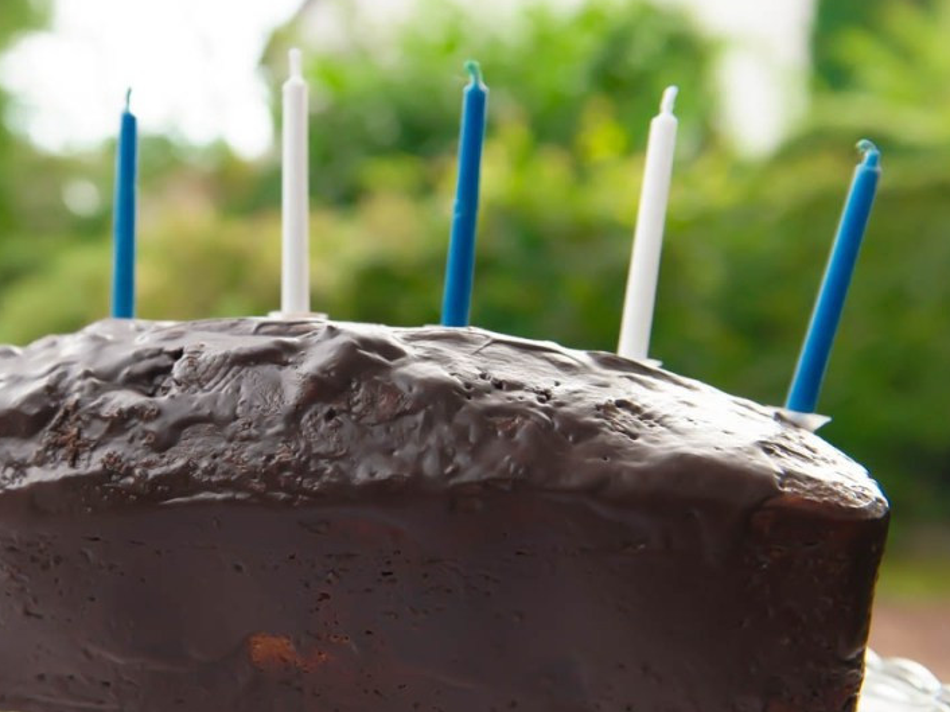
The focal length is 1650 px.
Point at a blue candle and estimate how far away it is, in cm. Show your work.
Location: (834, 283)
Edge pixels: (799, 409), (872, 146)
Span in the image = √((872 − 799)² + (409 − 146)²) = 273 px
Real span ≈ 5.8 cm
Distance = focal length × real span ÷ span in the image = 1650 × 5.8 ÷ 273 = 35.1 cm
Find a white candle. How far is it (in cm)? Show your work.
Location: (650, 233)
Edge pixels: (631, 357), (672, 85)
Span in the image = √((672 − 631)² + (357 − 85)²) = 275 px
Real span ≈ 6.0 cm
Distance = focal length × real span ÷ span in the image = 1650 × 6.0 ÷ 275 = 36.0 cm
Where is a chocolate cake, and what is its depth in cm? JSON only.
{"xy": [327, 545], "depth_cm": 32.2}
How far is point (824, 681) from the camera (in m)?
0.310
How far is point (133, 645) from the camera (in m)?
0.335
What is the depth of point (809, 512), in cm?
30.5
